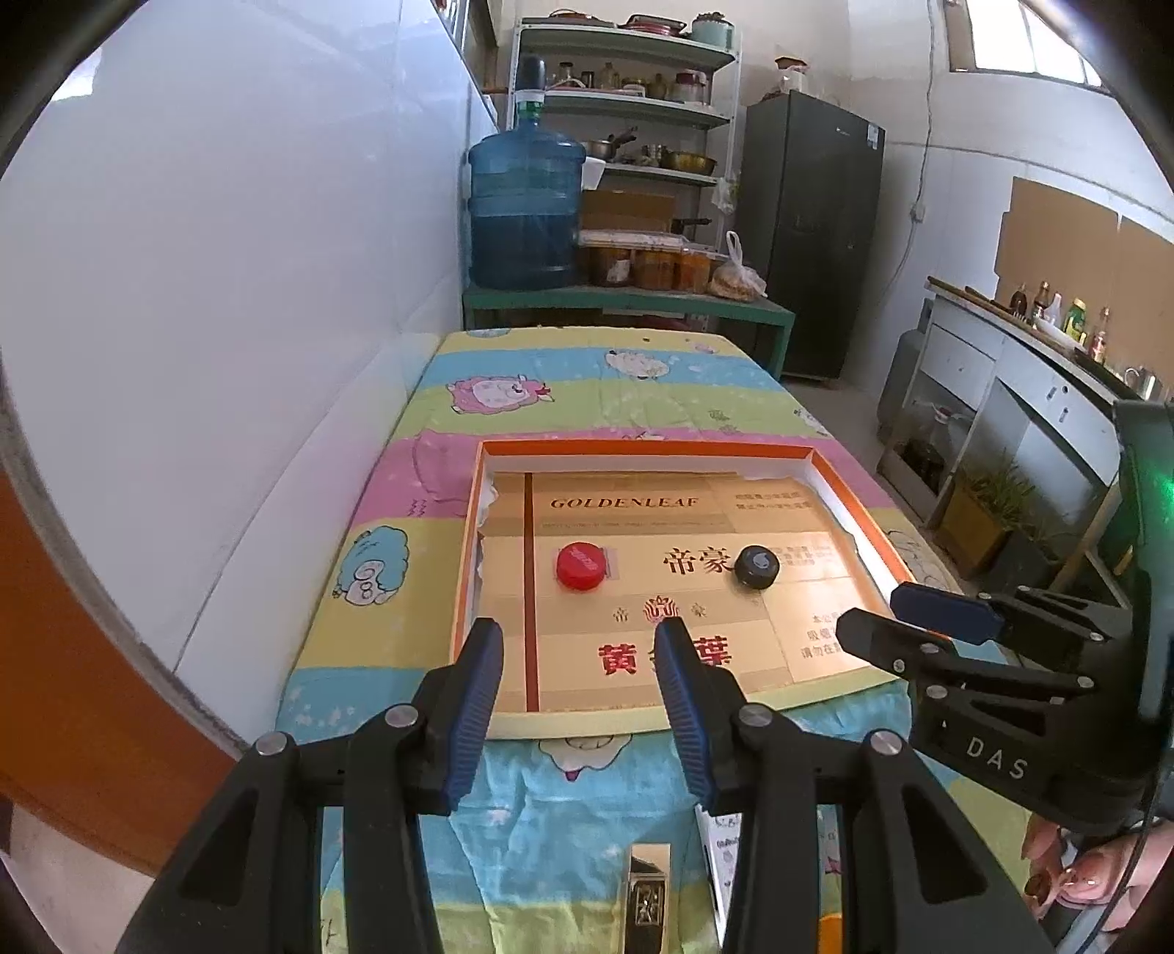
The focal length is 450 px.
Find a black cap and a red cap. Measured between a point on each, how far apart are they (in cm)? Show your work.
Black cap: pixel (756, 568), depth ≈ 27.7 cm
Red cap: pixel (580, 564), depth ≈ 26.9 cm
Difference across the image ≈ 11.4 cm
Depth difference = 27.7 − 26.9 = 0.8 cm
Total distance = √(difference across the image² + depth difference²) = √(11.4² + 0.8²) = 11.4 cm
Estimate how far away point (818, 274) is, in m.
1.69
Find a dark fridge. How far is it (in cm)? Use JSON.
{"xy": [808, 187], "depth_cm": 140.7}
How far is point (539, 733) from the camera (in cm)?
19.0
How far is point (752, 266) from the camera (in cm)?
176.3
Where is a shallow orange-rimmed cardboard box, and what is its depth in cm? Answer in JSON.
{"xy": [580, 664], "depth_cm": 23.5}
